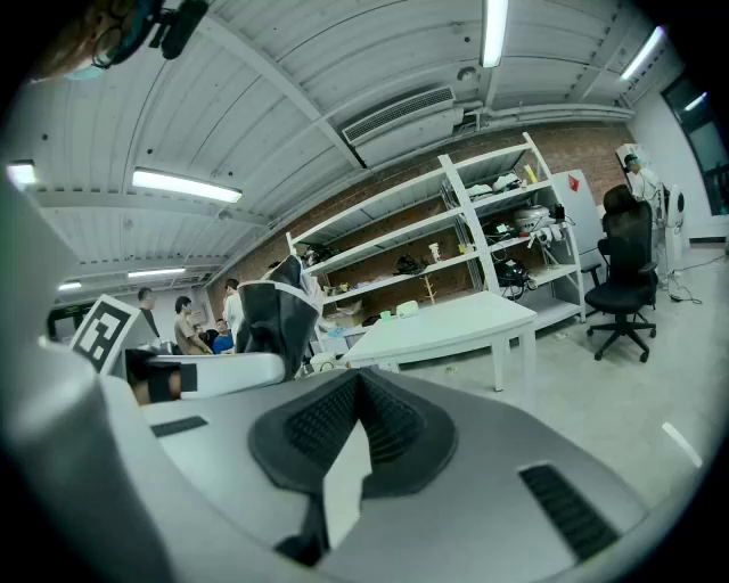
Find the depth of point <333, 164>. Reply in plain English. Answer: Point <333, 164> sits about 2.24 m away.
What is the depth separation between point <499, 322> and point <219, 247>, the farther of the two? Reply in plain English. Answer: Point <219, 247> sits 2.74 m further back.
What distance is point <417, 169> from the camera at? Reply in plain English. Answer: It's roughly 2.06 m from the lens.
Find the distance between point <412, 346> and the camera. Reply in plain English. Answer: Roughly 0.65 m from the viewpoint.
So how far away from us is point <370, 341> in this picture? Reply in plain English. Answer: 0.89 m.
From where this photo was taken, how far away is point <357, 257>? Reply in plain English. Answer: Somewhere near 2.34 m.
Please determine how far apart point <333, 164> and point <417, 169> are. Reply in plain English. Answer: Just about 1.23 m.
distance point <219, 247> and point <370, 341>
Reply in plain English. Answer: roughly 4.29 m
